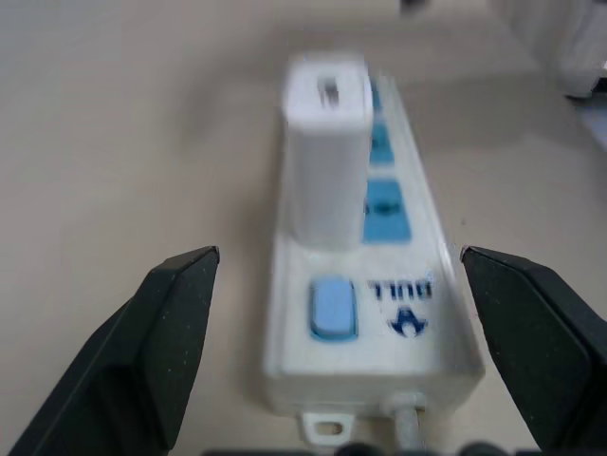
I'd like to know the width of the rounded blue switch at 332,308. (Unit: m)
0.014m, roughly.
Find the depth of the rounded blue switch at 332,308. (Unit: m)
The depth is 0.110m.
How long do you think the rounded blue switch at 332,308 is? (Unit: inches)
That's around 0.8in.
